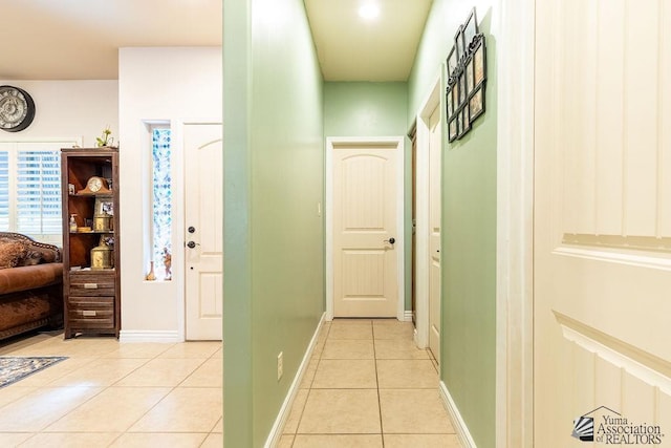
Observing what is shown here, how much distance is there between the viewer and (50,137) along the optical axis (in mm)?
3992

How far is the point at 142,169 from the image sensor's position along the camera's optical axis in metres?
3.25

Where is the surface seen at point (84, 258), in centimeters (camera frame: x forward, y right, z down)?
(348, -261, 36)

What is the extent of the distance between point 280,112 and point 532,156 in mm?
1282

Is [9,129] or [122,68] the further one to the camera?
[9,129]

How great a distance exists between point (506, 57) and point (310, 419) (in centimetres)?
200

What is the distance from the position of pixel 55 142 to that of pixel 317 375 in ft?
13.6

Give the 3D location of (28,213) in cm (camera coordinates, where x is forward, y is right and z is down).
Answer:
(402, -368, -13)

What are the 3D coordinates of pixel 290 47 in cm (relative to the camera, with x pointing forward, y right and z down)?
(212, -28, -111)

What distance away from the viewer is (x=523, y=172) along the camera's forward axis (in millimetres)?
1111

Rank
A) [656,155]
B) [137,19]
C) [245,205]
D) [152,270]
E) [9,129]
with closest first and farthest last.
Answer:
[656,155]
[245,205]
[137,19]
[152,270]
[9,129]

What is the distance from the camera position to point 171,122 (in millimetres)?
3242

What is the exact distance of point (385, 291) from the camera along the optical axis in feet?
13.1

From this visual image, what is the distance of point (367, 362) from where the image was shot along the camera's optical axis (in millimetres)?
2709

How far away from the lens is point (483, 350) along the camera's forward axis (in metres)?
1.40

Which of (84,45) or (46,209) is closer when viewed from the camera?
(84,45)

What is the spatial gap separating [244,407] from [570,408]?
1.09m

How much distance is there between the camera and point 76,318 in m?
3.30

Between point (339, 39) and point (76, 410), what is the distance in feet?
11.1

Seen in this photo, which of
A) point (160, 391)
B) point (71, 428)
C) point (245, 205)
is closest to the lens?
point (245, 205)

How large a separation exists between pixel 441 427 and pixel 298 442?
78 cm

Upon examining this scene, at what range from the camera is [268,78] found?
163cm

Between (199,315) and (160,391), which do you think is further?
(199,315)
